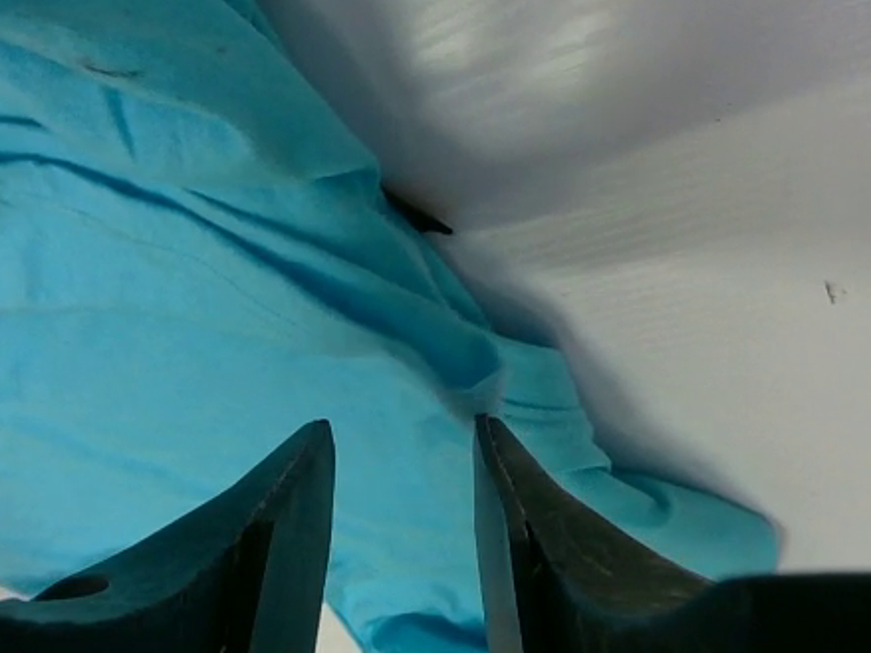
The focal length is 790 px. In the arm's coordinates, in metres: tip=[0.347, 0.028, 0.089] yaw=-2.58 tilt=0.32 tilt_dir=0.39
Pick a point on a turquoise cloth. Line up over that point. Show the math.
Turquoise cloth: pixel (98, 251)
Spot straight below the gripper: (482, 240)
Gap right in the image ~ -0.094 m
Gap up in the image ~ -0.008 m
Image right, in the arm's axes = (cos(yaw), sin(yaw)) = (cos(-2.58), sin(-2.58)) = (-0.846, -0.533)
Image up, in the arm's axes = (-sin(yaw), cos(yaw)) = (0.533, -0.846)
Move = gap right * image right + gap up * image up = -0.094 * (-0.846, -0.533) + (-0.008) * (0.533, -0.846) = (0.075, 0.057) m
Goal = tip + move = (0.347, 0.028) + (0.075, 0.057) = (0.422, 0.085) m
Length of the move = sqrt(0.075**2 + 0.057**2) = 0.094 m
Lined up before moving (within 0.02 m)? 0.094 >= 0.02, so no
